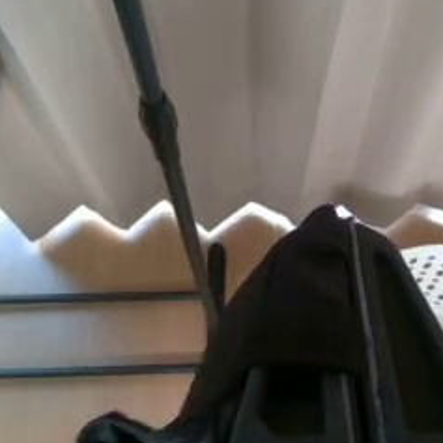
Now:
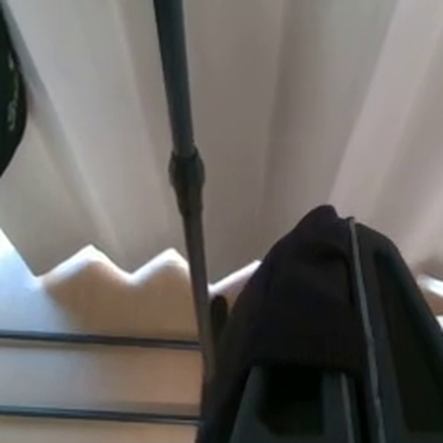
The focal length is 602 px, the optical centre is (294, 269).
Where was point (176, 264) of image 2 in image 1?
[169, 216]
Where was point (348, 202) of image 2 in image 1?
[333, 134]
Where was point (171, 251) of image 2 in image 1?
[162, 203]
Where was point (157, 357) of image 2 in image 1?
[160, 310]
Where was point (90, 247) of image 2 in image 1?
[83, 207]
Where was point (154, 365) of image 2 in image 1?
[157, 318]
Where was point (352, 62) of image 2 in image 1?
out of view
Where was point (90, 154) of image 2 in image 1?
[67, 110]
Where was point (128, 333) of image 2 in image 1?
[128, 289]
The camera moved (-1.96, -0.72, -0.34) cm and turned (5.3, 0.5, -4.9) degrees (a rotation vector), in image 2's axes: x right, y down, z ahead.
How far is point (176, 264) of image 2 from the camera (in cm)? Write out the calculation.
In image 1: (169, 216)
Lens distortion: small
Without the rotation = (169, 216) rotated by (-5.3, -0.5, 4.9) degrees = (167, 261)
Parallax in x = 167 - 176 = -9 px, too small to triangulate
Depth by eye ≈ 137.4 cm
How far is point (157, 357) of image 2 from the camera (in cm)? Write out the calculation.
In image 1: (160, 310)
Lens distortion: small
Without the rotation = (160, 310) rotated by (-5.3, -0.5, 4.9) degrees = (148, 355)
Parallax in x = 148 - 157 = -9 px, too small to triangulate
Depth by eye ≈ 128.0 cm
